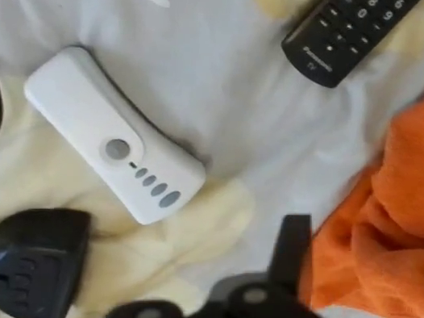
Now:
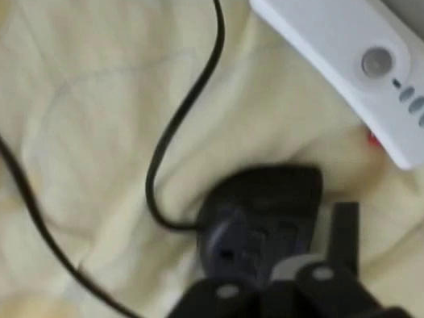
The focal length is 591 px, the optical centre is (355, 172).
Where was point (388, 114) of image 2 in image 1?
[127, 185]
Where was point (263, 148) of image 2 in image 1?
[39, 197]
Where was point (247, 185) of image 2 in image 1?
[25, 223]
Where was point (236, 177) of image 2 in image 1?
[17, 216]
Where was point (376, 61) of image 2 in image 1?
[116, 149]
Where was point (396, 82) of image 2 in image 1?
[132, 164]
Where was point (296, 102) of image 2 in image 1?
[64, 166]
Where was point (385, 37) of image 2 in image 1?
[124, 132]
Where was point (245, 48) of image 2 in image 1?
[24, 123]
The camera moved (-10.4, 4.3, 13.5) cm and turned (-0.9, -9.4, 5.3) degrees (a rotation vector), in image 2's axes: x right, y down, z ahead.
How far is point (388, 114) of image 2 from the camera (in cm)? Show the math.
In image 1: (127, 185)
Lens distortion: small
With the camera's turn undone = (127, 185) rotated by (0.9, 9.4, -5.3) degrees = (234, 191)
Shift in x = 234 − 388 = -154 px
Pixels from centre = 234 − 355 = -121 px
Depth = (focal length × move right − pixels from centre × move ahead) ÷ shift = (591 × (-10.4) − (-121) × 13.5) ÷ (-154) = (-6146.4 − (-1633.5)) ÷ (-154) = -4512.9 ÷ (-154) = 29.3 cm
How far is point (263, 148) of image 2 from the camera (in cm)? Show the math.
In image 1: (39, 197)
Lens distortion: small
With the camera's turn undone = (39, 197) rotated by (0.9, 9.4, -5.3) degrees = (158, 209)
Shift in x = 158 − 263 = -105 px
Pixels from centre = 158 − 355 = -197 px
Depth = (focal length × move right − pixels from centre × move ahead) ÷ shift = (591 × (-10.4) − (-197) × 13.5) ÷ (-105) = (-6146.4 − (-2659.5)) ÷ (-105) = -3486.9 ÷ (-105) = 33.2 cm
